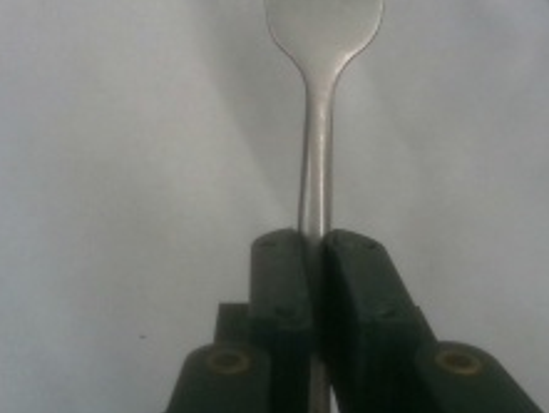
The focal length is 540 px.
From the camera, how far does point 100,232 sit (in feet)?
0.487

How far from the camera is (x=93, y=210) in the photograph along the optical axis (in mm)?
149

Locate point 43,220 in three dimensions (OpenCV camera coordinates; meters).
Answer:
(-0.065, 0.004, 0.149)

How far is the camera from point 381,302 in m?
0.078

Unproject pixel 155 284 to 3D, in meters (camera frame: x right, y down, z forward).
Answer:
(-0.032, 0.021, 0.145)

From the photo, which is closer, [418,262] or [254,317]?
[254,317]

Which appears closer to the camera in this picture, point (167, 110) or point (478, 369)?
point (478, 369)

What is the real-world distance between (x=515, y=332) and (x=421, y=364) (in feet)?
0.283

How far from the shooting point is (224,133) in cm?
15.1

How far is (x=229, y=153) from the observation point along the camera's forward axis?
0.492 ft

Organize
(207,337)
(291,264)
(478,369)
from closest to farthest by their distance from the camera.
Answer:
(478,369) < (291,264) < (207,337)

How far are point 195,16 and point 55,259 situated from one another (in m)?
0.079

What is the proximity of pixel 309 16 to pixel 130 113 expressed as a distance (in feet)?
0.194

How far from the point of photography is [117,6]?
0.157 meters

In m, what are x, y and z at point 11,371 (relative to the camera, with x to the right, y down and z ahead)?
(-0.073, 0.046, 0.144)

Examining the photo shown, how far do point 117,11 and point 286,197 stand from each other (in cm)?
7.3

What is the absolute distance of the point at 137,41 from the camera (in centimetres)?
15.5

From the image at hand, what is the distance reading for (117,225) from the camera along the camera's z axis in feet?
0.487

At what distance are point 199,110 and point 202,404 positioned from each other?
0.343ft

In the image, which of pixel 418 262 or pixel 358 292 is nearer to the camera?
pixel 358 292

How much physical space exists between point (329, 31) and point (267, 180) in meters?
0.044

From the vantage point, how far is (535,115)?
14.8cm

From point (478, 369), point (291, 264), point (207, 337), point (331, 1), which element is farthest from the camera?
point (207, 337)
